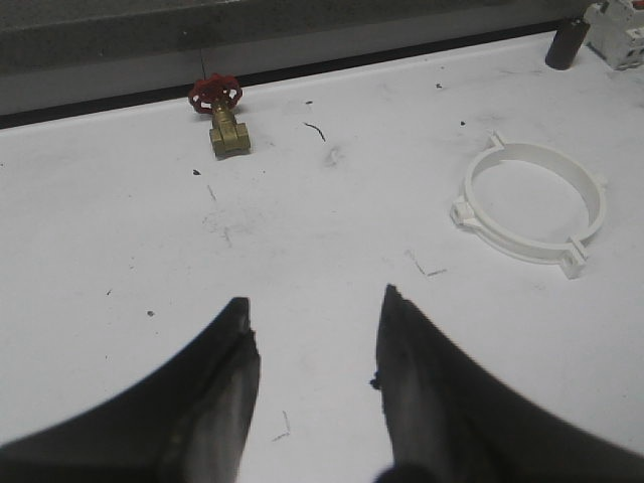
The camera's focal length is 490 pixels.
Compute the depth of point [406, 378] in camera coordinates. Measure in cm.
Maybe 10.0 cm.

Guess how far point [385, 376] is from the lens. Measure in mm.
Around 115 mm.

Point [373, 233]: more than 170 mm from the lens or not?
Yep.

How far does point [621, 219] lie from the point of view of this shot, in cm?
About 43.3 cm from the camera.

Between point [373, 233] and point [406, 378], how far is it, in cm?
Roughly 31.5 cm in a straight line.

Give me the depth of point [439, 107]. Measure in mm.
Approximately 522 mm.

